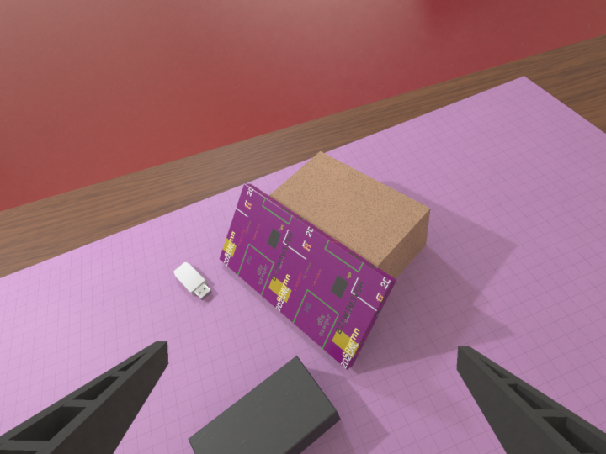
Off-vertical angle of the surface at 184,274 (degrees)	90
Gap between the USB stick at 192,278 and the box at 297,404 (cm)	11
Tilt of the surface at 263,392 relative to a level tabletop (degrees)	0
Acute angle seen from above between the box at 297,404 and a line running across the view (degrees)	35
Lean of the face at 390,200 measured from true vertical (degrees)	90
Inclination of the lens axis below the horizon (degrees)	52
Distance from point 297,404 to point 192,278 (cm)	17
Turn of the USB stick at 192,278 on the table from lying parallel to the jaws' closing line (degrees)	44
